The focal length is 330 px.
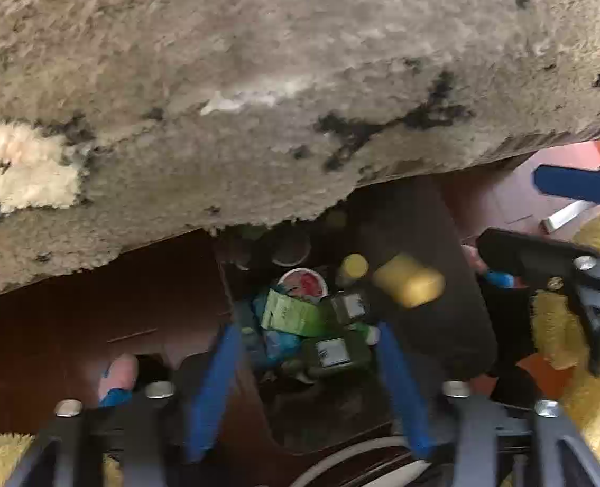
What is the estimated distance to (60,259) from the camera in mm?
143

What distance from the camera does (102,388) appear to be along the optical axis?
0.312 meters

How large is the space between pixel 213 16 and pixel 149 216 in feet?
0.346

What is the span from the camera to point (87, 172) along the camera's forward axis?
0.348 ft

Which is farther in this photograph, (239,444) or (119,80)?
(239,444)

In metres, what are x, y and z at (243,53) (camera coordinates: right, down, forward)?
(-0.018, -0.060, 0.090)

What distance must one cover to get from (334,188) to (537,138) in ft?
0.631

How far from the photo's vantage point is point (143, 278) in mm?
441

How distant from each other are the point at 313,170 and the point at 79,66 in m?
0.120

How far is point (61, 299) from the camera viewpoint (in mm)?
408

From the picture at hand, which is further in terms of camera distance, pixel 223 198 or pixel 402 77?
pixel 223 198

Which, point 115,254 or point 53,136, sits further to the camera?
point 115,254

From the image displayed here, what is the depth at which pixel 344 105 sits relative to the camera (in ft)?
0.423

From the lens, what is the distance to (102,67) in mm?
73

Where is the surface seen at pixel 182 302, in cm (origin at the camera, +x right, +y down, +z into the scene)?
(-16.9, 8.5, 44.1)

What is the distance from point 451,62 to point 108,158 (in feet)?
0.487

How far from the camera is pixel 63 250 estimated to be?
13.9 cm

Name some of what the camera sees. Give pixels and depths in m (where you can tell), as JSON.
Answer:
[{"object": "yellow cap", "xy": [352, 267]}, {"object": "green carton", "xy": [289, 312], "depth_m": 0.350}, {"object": "grey shaggy blanket", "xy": [257, 37], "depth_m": 0.086}, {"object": "printed cup", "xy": [305, 283]}, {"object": "blurred yellow cylinder", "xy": [408, 280]}, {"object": "dark trash bin", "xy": [432, 243], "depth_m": 0.257}]
